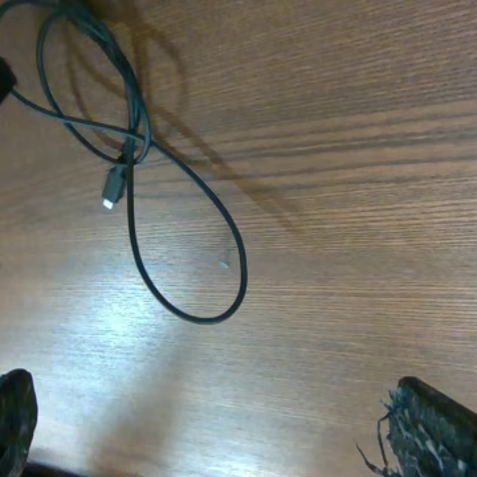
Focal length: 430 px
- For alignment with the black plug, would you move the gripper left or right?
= left
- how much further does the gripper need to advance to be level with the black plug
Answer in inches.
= 8.5
